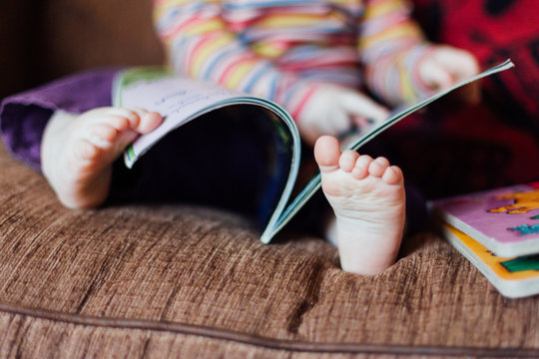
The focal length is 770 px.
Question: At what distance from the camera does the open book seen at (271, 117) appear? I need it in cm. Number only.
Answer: 67.8

